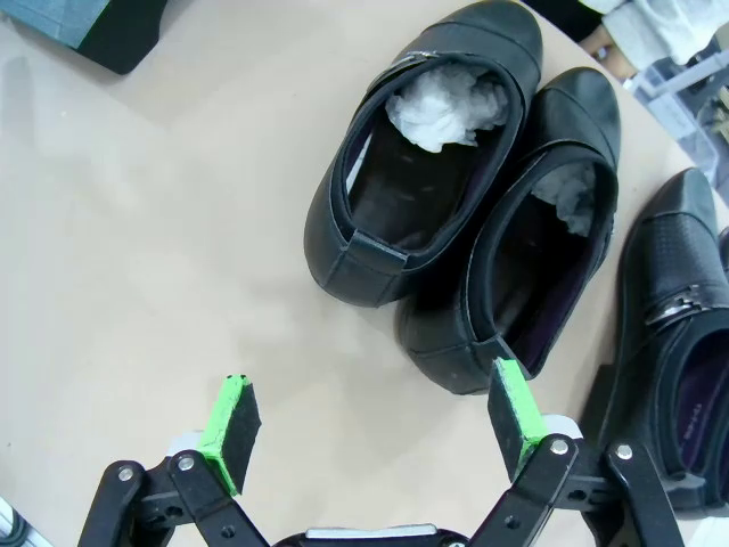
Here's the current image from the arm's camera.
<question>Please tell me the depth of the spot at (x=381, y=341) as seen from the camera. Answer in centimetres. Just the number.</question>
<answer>24.9</answer>
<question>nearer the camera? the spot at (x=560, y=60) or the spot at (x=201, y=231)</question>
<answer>spot at (x=201, y=231)</answer>
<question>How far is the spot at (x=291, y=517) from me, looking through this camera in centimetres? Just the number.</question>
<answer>23.1</answer>
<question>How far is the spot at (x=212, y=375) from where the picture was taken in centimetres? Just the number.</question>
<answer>23.4</answer>
